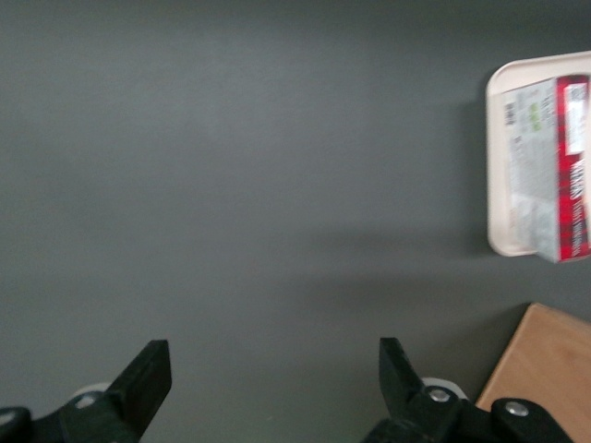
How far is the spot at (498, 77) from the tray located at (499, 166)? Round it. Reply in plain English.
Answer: Roughly 5 inches in a straight line.
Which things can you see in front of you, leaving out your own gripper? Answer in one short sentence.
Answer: I can see a red and white box in a pale tray and part of a brown wooden item on a grey surface.
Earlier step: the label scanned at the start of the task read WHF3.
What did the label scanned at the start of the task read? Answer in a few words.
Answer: It read WHF3.
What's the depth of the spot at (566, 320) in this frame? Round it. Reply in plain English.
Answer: It's roughly 19 inches from the lens.
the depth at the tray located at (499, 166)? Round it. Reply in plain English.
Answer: It's 20 inches away.
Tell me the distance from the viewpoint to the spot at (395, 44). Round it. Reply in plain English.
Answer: Estimated at 19 inches.
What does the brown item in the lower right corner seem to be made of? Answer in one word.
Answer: Wood
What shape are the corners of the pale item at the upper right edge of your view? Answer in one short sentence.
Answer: Its corners are rounded.
